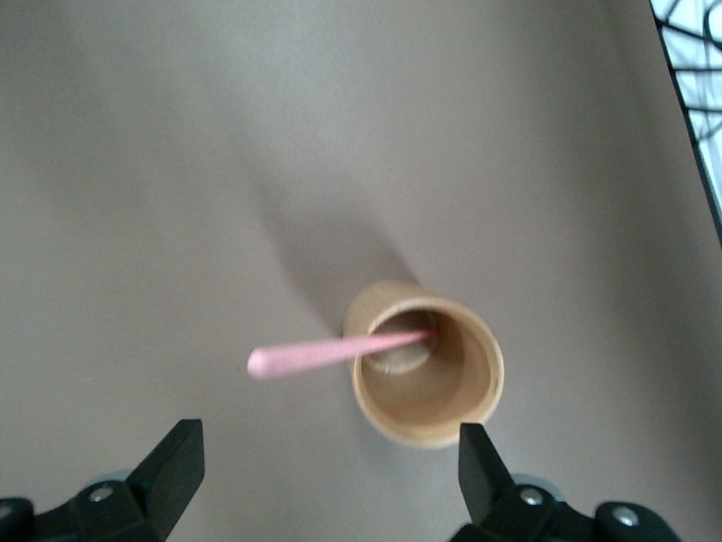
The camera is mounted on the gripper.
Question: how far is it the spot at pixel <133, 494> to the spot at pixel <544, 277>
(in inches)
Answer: 12.8 inches

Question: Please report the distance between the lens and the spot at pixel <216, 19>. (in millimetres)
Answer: 316 millimetres

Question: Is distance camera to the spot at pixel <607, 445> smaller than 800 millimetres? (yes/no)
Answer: yes

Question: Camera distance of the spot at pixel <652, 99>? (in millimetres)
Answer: 355 millimetres

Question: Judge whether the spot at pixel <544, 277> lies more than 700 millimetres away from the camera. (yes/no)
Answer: no

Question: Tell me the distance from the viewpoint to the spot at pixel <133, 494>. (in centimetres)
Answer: 11.1 centimetres

